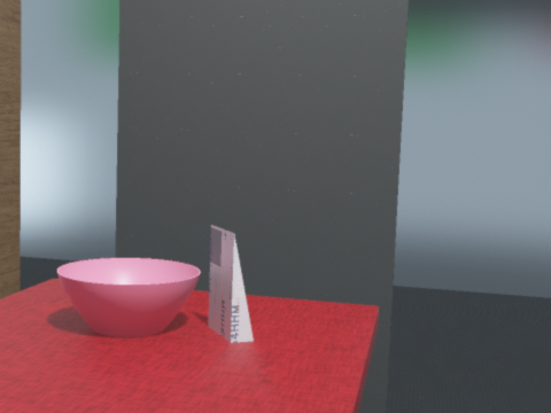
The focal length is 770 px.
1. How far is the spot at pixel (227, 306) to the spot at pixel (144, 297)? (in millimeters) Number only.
101
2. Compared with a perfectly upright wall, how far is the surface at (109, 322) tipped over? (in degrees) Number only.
36
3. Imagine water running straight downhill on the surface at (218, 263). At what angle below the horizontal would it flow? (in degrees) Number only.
90
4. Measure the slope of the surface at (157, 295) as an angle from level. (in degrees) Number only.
67
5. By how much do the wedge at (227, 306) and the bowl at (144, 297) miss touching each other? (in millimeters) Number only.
13
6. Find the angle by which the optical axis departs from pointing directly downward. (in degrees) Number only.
84
